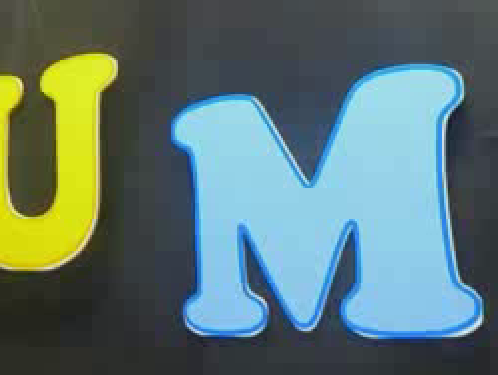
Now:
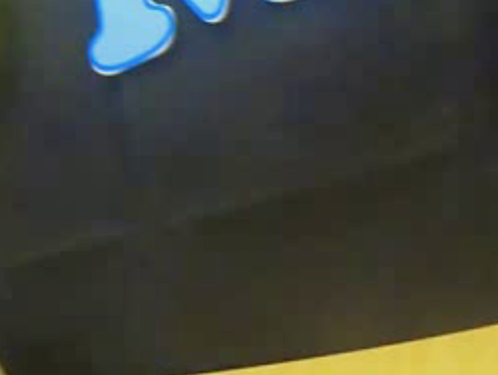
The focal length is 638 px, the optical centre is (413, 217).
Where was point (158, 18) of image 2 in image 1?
[253, 307]
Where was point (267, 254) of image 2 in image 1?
out of view
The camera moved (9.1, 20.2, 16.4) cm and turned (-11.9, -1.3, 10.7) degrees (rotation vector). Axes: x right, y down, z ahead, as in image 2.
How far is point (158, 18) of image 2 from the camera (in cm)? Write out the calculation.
Same point in image 1: (253, 307)
Lens distortion: too large to triangulate
Estimated depth ≈ 53.7 cm
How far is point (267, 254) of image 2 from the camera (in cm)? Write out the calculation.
Same point in image 1: out of view, so can't triangulate
Estimated depth ≈ 58.3 cm
